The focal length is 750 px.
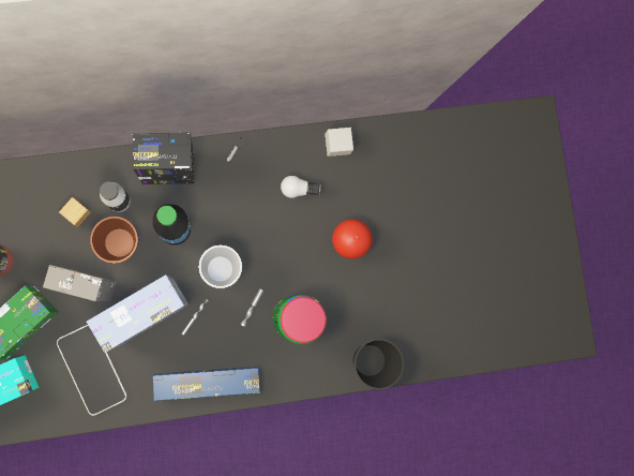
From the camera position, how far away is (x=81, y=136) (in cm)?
207.0

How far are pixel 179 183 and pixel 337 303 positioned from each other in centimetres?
37.7

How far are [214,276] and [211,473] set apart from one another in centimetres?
107.8

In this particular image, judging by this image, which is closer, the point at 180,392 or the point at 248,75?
the point at 180,392

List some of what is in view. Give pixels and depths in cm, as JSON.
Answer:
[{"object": "block", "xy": [74, 211], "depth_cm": 133.3}, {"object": "box", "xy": [163, 158], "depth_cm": 123.6}, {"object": "cup", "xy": [378, 363], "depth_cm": 141.8}]

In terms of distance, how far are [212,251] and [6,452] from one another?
1.285m

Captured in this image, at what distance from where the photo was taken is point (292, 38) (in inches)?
59.96

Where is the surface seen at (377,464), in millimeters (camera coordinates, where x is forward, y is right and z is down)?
(2316, 187, 701)

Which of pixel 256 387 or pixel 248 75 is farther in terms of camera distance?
pixel 248 75

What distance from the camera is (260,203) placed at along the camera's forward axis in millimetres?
1418

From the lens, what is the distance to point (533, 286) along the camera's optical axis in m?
1.476

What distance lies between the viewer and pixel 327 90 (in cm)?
197.3

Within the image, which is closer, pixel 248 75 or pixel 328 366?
pixel 328 366

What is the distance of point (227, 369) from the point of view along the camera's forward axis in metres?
1.363

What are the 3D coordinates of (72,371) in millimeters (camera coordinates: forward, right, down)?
(1337, -446, 243)

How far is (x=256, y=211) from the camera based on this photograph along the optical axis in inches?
55.71

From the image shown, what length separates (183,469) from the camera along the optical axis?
2.236 m

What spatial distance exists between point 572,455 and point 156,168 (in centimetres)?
177.8
